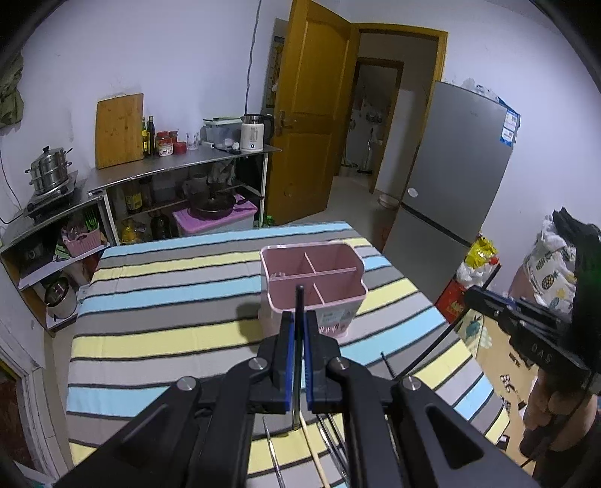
the depth at the spot at pixel column 222, row 171? Reply in plain English.
The spot at pixel column 222, row 171 has a depth from the camera of 147 centimetres.
Is the spot at pixel column 399, row 384 farther from the camera than the spot at pixel column 312, row 144, or is it the other way around? Reply in plain English.
Comparing how far the spot at pixel column 399, row 384 and the spot at pixel column 312, row 144 are from the camera, the farther is the spot at pixel column 312, row 144.
Which one's further back, the spot at pixel column 332, row 193 or the spot at pixel column 100, row 290? Reply in plain English.
Comparing the spot at pixel column 332, row 193 with the spot at pixel column 100, row 290, the object at greater depth is the spot at pixel column 332, row 193.
In the actual world, the spot at pixel column 312, row 144 is how far from the spot at pixel column 100, row 290? Reply in plain English.
The distance from the spot at pixel column 312, row 144 to the spot at pixel column 100, row 290 is 179 centimetres.
Report the depth value at the spot at pixel column 420, row 205. Reply in plain English.
The distance between the lens and the spot at pixel column 420, row 205 is 113 centimetres.
